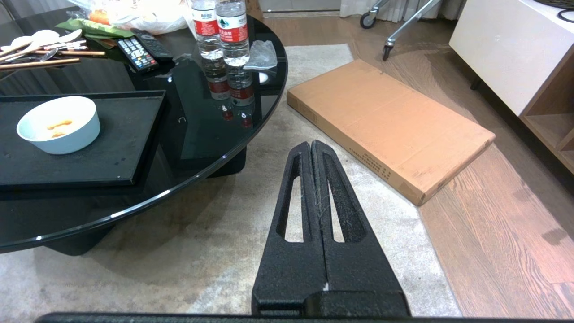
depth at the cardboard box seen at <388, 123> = 110.6 centimetres
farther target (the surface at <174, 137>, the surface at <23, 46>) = The surface at <23, 46>
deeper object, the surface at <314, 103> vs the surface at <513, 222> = The surface at <314, 103>
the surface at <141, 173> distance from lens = 49.0 centimetres
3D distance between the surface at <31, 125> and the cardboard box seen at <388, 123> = 103.7 centimetres
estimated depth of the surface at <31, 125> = 50.6 centimetres
